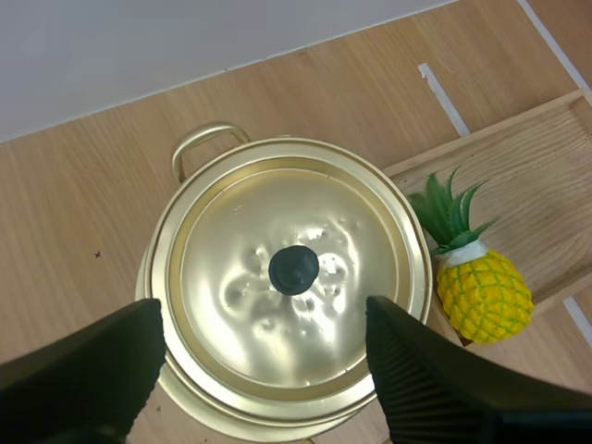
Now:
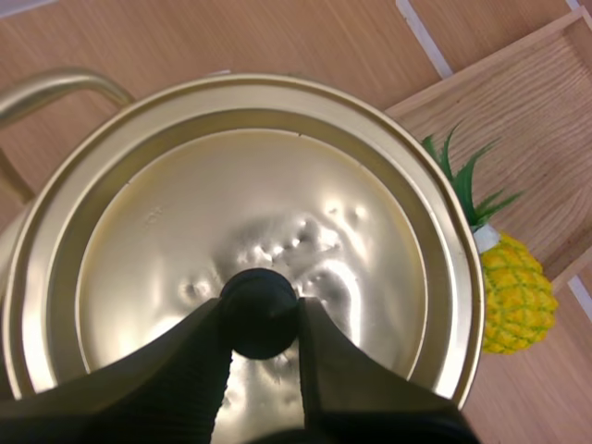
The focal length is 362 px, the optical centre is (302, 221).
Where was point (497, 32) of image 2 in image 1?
[511, 105]
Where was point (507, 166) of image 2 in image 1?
[512, 207]
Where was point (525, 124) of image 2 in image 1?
[531, 176]
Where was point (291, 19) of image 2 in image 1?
[348, 93]
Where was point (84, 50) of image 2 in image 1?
[212, 109]
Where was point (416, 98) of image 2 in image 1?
[435, 150]
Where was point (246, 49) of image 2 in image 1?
[315, 112]
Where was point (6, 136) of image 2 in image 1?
[161, 159]
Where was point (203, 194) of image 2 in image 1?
[282, 196]
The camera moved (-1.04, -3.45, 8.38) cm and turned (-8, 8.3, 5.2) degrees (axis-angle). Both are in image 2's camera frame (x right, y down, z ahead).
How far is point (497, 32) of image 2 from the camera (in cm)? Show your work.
Match in image 1: (511, 105)
Lens distortion: small
Without the rotation = (511, 105) rotated by (8, -8.3, -5.2) degrees = (443, 40)
Shift in x = 443 - 497 = -54 px
Pixels from centre = 443 - 302 = 141 px
Depth = (focal length × move right - pixels from centre × move ahead) / shift = (362 × (-1.04) - 141 × 8.38) / (-54) = (-376.48 - 1181.58) / (-54) = -1558.06 / (-54) = 28.9 cm
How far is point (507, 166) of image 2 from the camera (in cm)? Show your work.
Match in image 1: (512, 207)
Lens distortion: small
Without the rotation = (512, 207) rotated by (8, -8.3, -5.2) degrees = (446, 143)
Shift in x = 446 - 507 = -61 px
Pixels from centre = 446 - 302 = 144 px
Depth = (focal length × move right - pixels from centre × move ahead) / shift = (362 × (-1.04) - 144 × 8.38) / (-61) = (-376.48 - 1206.72) / (-61) = -1583.2 / (-61) = 26.0 cm
